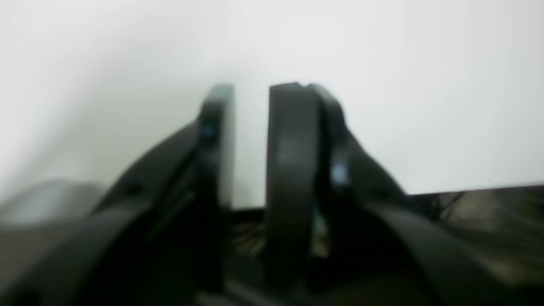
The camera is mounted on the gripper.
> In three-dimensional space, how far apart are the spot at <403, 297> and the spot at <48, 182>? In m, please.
0.142 metres
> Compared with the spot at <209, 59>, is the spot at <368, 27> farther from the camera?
yes
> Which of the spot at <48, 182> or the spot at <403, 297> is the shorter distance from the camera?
the spot at <403, 297>
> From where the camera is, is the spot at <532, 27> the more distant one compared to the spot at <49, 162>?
yes
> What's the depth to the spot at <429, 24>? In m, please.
0.262 metres
